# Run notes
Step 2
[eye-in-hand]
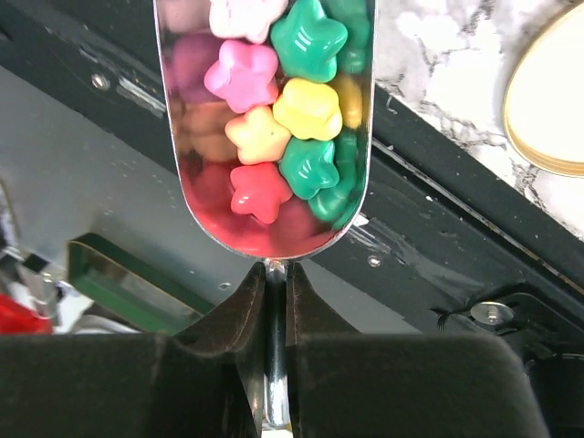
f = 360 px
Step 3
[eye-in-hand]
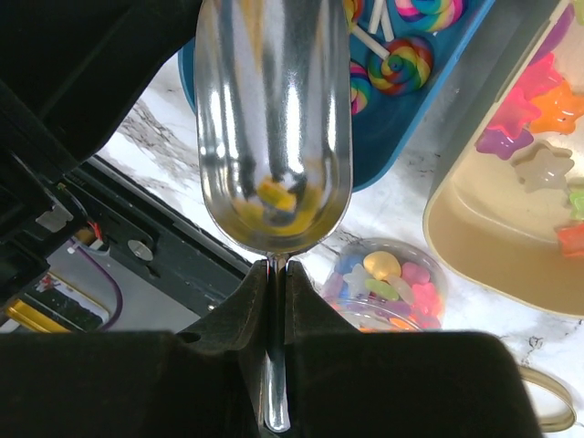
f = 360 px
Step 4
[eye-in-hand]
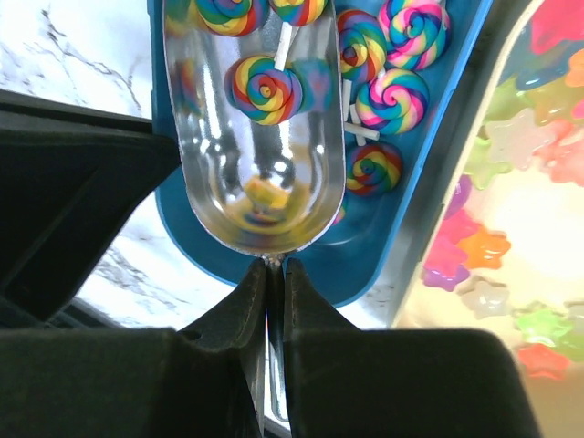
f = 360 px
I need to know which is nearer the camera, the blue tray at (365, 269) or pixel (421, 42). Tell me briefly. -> Looks like pixel (421, 42).
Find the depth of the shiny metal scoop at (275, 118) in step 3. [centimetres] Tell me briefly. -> Depth: 12.9 cm.
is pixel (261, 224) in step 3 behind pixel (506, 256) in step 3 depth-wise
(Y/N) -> N
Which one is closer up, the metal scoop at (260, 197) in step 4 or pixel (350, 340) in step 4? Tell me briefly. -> Pixel (350, 340) in step 4 is closer.
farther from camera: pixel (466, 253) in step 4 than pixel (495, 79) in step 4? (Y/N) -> Y
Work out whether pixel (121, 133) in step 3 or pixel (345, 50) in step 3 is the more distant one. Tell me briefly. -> Pixel (121, 133) in step 3 is farther.
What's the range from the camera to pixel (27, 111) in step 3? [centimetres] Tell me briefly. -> It's 9.1 cm away.
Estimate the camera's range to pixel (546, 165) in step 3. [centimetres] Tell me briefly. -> The depth is 15.5 cm.
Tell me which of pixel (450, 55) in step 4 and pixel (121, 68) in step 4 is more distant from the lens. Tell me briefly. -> Pixel (121, 68) in step 4 sits farther back.
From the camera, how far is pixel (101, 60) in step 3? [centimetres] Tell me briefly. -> Depth: 10.9 cm.
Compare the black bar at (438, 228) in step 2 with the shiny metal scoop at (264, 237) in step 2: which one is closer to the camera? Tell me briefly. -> The shiny metal scoop is nearer the lens.
